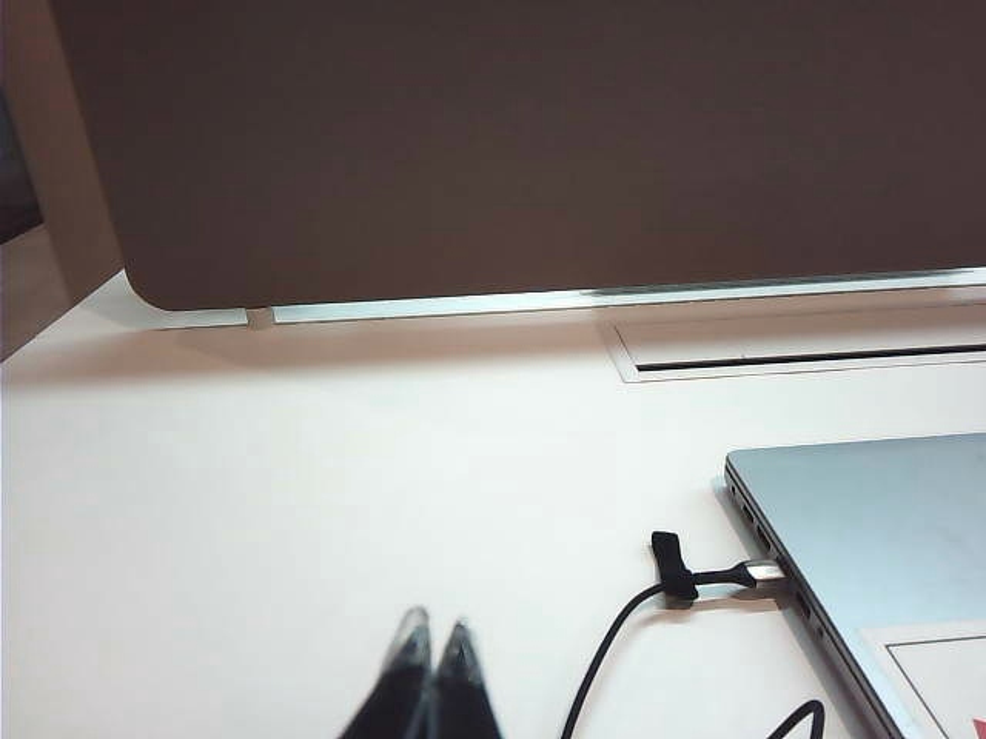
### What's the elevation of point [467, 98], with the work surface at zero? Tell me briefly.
It's 19.1 cm up.

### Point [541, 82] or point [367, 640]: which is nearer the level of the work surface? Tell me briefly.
It's point [367, 640].

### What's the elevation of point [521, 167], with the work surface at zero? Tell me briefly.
It's 13.6 cm up.

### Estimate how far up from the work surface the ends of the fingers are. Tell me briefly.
The drop is 16.4 cm.

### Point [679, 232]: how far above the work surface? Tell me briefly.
Its height is 7.2 cm.

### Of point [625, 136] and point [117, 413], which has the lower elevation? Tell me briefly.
Point [117, 413] is lower.

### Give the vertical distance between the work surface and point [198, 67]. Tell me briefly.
Its height is 22.0 cm.

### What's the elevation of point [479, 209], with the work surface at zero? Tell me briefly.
It's 10.3 cm up.

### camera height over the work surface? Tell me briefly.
It's 23.9 cm up.

